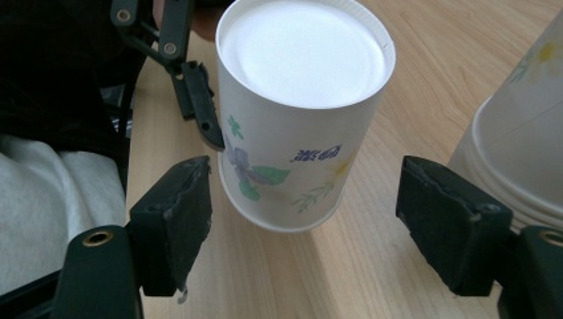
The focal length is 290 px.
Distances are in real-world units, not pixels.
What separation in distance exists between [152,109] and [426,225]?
32.9 cm

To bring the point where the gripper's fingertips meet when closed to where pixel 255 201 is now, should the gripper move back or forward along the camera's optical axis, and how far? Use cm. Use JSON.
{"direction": "forward", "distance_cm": 2.2}

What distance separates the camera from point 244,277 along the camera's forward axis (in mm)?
211

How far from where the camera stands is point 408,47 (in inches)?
12.65

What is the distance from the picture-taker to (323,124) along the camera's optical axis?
95mm

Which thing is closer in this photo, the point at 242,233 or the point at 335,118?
the point at 335,118

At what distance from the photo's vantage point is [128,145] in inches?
14.65

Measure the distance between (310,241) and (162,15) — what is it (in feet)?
0.562

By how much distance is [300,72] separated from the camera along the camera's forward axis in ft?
0.335

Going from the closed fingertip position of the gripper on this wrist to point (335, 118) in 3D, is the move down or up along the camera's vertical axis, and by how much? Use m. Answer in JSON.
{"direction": "up", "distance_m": 0.020}

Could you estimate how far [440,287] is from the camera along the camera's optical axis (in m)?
0.185

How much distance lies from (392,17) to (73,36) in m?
0.346

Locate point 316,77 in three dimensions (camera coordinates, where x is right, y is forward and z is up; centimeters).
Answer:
(1.3, 10.1, 2.9)

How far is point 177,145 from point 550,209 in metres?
0.284

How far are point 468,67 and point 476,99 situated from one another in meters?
0.045

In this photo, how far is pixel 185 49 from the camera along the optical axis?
0.128 m

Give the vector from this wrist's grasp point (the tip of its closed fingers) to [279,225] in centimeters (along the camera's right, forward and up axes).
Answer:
(-1.0, 3.1, -2.6)

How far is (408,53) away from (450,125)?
0.348 feet

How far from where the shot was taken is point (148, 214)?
6.5 centimetres

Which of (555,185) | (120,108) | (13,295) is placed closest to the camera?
(555,185)

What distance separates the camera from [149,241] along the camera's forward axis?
0.218ft

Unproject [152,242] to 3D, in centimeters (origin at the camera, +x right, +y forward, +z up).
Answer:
(-3.0, 6.7, -1.9)

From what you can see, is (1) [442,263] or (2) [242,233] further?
(2) [242,233]

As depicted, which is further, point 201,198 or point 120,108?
point 120,108

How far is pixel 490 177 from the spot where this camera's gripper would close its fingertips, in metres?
0.080

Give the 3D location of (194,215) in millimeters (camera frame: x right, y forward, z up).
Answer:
(-25, 83, -16)

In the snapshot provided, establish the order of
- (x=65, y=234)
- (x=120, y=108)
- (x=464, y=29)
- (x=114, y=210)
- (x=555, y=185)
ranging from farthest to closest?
(x=120, y=108), (x=464, y=29), (x=114, y=210), (x=65, y=234), (x=555, y=185)
